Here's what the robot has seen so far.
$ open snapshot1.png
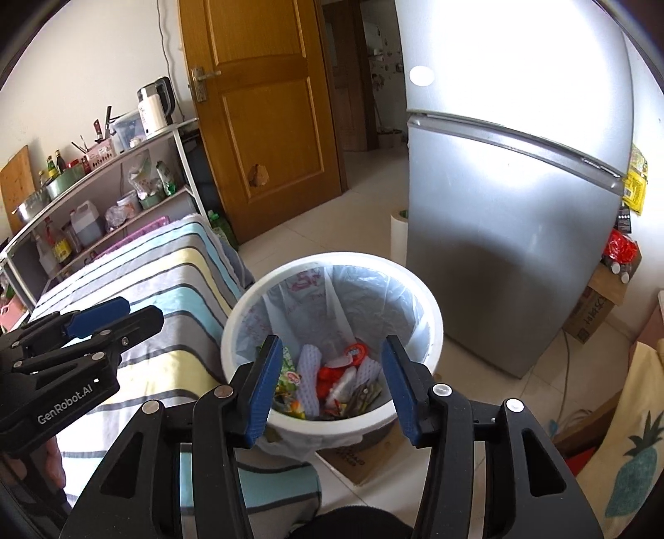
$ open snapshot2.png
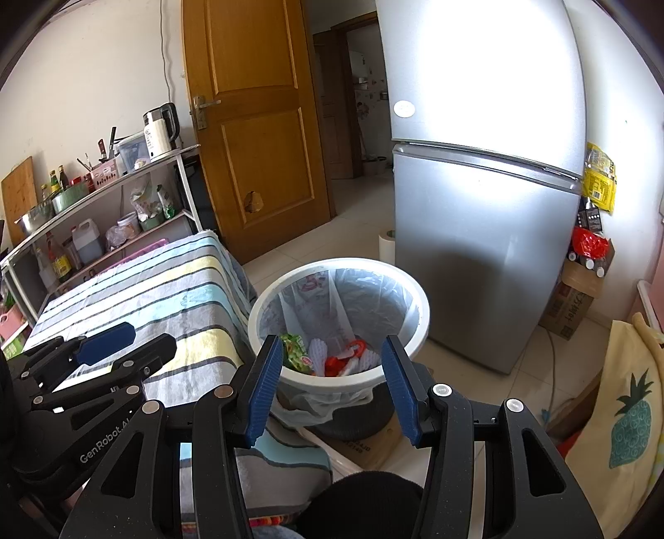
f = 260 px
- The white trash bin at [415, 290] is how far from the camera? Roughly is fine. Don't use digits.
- thirteen inches
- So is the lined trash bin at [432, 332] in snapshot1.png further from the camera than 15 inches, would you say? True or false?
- false
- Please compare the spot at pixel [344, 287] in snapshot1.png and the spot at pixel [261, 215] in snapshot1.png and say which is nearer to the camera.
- the spot at pixel [344, 287] in snapshot1.png
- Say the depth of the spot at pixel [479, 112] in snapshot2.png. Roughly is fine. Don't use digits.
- fifteen inches
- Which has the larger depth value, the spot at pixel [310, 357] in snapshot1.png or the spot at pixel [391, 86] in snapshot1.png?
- the spot at pixel [391, 86] in snapshot1.png
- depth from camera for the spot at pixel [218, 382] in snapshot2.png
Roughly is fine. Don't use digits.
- eight inches
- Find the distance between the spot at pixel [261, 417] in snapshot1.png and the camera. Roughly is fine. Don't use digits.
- three inches
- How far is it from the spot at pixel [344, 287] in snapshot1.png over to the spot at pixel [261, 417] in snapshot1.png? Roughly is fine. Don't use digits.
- twelve inches
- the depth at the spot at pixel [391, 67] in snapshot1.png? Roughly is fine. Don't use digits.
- ninety-four inches
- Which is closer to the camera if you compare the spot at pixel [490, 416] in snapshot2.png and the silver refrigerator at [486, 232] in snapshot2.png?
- the spot at pixel [490, 416] in snapshot2.png
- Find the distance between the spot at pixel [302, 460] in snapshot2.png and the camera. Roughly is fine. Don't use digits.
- nine inches
